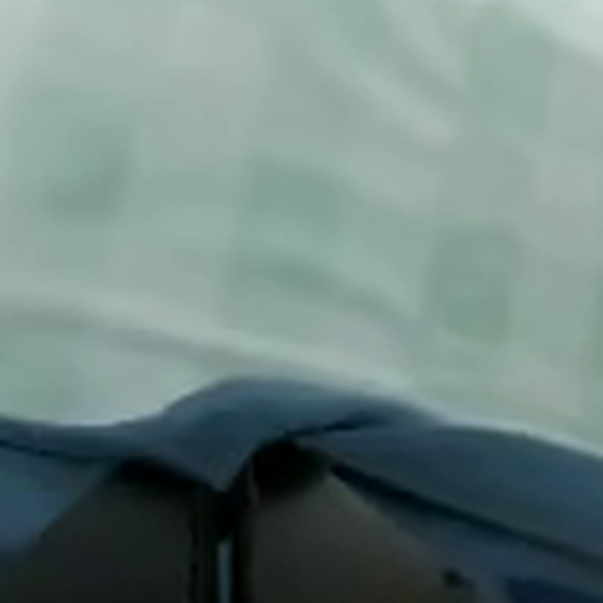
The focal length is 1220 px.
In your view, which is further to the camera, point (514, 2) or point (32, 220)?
point (514, 2)

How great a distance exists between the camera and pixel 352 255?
0.40m

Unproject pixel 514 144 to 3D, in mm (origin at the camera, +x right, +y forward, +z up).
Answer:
(76, 436, 56)

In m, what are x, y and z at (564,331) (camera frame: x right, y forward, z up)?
(0.095, 0.446, -0.011)

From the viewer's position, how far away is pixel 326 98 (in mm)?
396

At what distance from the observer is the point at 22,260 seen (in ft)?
1.13

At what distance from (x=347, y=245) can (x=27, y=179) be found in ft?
0.36

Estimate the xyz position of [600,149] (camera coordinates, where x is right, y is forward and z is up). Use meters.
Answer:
(0.111, 0.456, 0.057)

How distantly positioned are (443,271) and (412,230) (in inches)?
0.72

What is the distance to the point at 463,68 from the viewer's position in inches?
16.71

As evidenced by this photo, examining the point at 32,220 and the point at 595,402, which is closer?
the point at 32,220

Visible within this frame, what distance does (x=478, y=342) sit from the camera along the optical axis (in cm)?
42.6

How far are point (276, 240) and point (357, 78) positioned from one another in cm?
6.3

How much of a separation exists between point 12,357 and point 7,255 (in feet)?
0.09

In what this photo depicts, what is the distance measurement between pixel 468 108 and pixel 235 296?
0.11 metres

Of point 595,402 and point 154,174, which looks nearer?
point 154,174

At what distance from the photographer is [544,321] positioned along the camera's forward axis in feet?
1.45

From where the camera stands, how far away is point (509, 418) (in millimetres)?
434

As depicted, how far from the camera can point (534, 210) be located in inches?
17.33

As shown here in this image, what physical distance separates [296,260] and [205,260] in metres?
0.03

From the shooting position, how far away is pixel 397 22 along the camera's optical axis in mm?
410
